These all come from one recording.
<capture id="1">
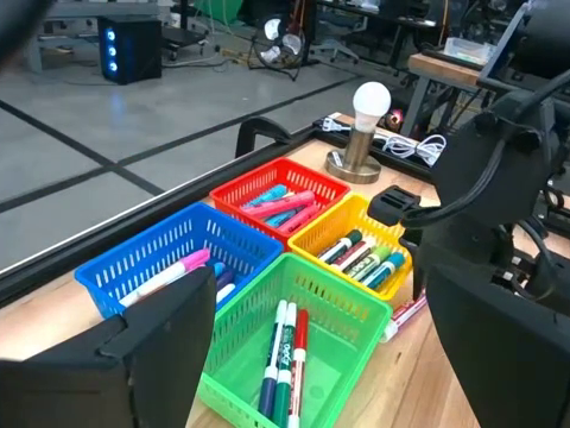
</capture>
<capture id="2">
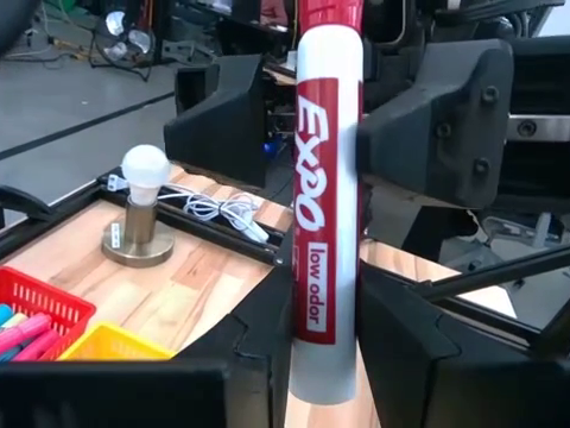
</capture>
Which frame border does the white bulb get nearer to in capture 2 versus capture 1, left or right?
Left
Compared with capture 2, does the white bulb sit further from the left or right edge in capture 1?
Left
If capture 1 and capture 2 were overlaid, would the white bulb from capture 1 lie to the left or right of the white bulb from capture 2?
Right
